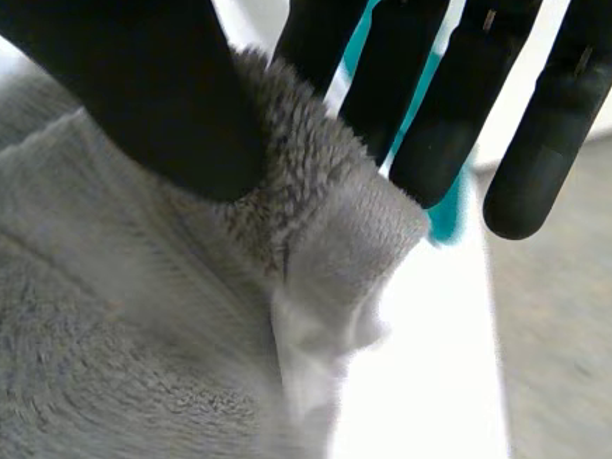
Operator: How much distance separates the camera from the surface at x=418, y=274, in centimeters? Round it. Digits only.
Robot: 48
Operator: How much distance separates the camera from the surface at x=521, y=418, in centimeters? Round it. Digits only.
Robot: 65
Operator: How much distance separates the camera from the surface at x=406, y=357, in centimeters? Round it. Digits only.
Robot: 41
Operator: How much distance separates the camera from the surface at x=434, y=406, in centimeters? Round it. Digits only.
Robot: 44
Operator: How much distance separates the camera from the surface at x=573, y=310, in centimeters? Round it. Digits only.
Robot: 69
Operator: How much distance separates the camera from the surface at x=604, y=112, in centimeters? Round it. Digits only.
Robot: 78
